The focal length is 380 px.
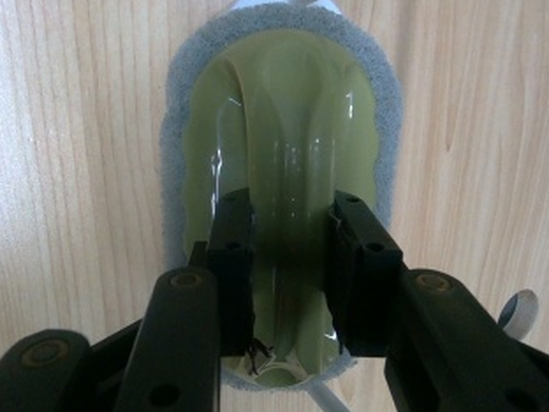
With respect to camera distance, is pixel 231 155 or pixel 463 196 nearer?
pixel 231 155

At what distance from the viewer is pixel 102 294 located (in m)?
0.172

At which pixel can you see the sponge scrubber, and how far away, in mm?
(277, 134), 92 mm

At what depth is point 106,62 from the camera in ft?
0.497

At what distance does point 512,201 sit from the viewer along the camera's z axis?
0.285 m

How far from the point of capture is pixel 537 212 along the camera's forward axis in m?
0.301

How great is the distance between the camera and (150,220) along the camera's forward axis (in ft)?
0.571

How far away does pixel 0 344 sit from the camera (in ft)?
0.517

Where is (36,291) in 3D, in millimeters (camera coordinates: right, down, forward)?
(-104, 37, 159)

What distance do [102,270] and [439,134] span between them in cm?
20.4

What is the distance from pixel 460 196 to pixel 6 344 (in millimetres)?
268

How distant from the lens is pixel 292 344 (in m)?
0.099

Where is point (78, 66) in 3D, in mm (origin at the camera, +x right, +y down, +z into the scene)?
(-79, -56, 147)

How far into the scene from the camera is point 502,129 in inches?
10.31

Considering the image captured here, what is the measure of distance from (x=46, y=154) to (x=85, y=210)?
2.8cm

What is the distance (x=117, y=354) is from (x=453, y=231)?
0.249 meters

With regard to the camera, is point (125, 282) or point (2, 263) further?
point (125, 282)

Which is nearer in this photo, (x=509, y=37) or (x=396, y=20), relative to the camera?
(x=396, y=20)
